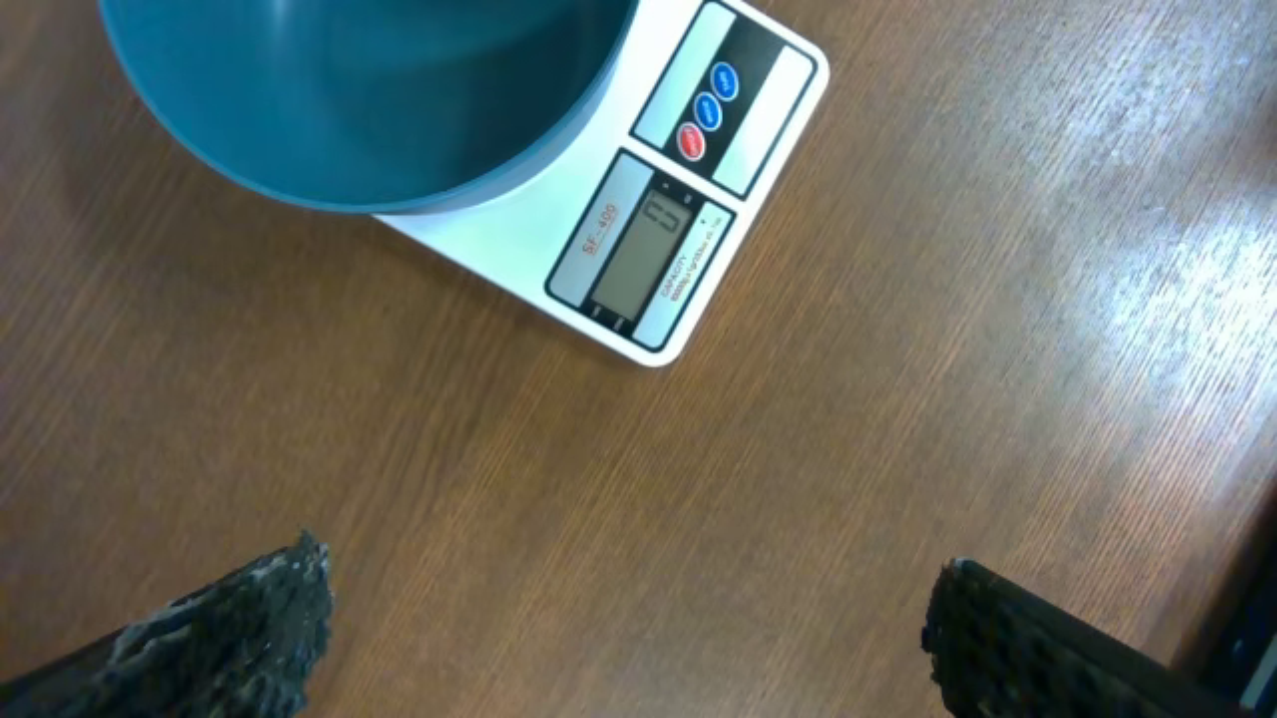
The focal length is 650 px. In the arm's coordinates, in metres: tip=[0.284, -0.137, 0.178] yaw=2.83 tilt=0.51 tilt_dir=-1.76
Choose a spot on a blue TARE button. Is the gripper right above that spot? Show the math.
Blue TARE button: pixel (725, 80)
Going straight down, the gripper lands at: (667, 459)
Offset right in the image ≈ 0.023 m
Offset up in the image ≈ 0.159 m
Image right, in the arm's axes = (cos(yaw), sin(yaw)) = (cos(2.83), sin(2.83)) = (-0.952, 0.307)
Image up, in the arm's axes = (-sin(yaw), cos(yaw)) = (-0.307, -0.952)
Move = offset right × image right + offset up × image up = 0.023 × (-0.952, 0.307) + 0.159 × (-0.307, -0.952) = (-0.071, -0.144) m
Goal = tip + move = (0.284, -0.137) + (-0.071, -0.144) = (0.213, -0.281) m
Length of the move = √((-0.071)² + (-0.144)²) = 0.161 m
Lined up (within 0.02 m)? 0.161 ≥ 0.02, so no
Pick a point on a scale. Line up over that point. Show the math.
Scale: pixel (605, 230)
Going straight down, the gripper lands at: (667, 459)
Offset right in the image ≈ -0.026 m
Offset up in the image ≈ 0.096 m
Image right, in the arm's axes = (cos(yaw), sin(yaw)) = (cos(2.83), sin(2.83)) = (-0.952, 0.307)
Image up, in the arm's axes = (-sin(yaw), cos(yaw)) = (-0.307, -0.952)
Move = offset right × image right + offset up × image up = -0.026 × (-0.952, 0.307) + 0.096 × (-0.307, -0.952) = (-0.005, -0.099) m
Goal = tip + move = (0.284, -0.137) + (-0.005, -0.099) = (0.279, -0.236) m
Length of the move = √((-0.005)² + (-0.099)²) = 0.099 m
Lined up before the move (within 0.02 m)? 0.099 ≥ 0.02, so no
